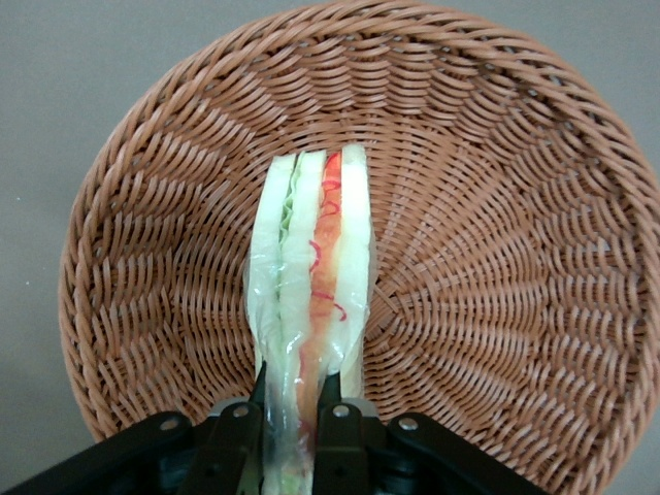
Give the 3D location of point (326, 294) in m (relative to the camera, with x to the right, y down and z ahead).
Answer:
(-0.002, 0.016, 0.150)

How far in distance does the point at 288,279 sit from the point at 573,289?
0.535 feet

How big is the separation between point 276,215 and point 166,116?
6.7 cm

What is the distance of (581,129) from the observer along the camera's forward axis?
0.174 metres

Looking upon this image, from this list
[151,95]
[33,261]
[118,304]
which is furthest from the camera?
[33,261]

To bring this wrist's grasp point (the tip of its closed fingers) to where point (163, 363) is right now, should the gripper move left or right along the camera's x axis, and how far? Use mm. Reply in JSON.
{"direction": "left", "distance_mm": 85}

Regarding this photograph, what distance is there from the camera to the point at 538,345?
235 mm

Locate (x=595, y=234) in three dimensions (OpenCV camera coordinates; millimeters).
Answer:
(132, -9, 200)

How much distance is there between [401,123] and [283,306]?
127 millimetres

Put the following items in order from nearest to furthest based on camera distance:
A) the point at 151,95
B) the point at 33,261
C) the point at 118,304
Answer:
the point at 151,95 < the point at 118,304 < the point at 33,261

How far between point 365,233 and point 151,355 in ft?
0.479

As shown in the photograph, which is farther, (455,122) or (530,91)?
(455,122)

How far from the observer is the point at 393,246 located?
22.2cm

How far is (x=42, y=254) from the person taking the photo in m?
0.238

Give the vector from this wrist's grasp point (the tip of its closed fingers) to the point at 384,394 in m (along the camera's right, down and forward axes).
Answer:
(0.043, 0.032, 0.074)

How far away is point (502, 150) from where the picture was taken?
0.212m

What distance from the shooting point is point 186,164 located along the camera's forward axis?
0.662 ft

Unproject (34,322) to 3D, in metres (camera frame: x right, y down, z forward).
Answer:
(-0.183, 0.043, 0.244)

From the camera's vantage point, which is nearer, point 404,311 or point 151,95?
point 151,95

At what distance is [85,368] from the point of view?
0.193 metres

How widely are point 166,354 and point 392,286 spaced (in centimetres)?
13.6

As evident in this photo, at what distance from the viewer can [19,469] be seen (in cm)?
25.9

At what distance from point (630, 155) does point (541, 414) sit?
14.4 centimetres

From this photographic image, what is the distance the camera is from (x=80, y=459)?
0.315 ft

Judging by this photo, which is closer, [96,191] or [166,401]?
[96,191]

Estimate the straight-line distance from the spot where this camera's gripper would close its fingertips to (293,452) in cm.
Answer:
3.7

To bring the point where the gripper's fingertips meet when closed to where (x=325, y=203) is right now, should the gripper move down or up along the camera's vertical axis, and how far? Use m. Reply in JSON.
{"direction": "up", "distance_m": 0.073}
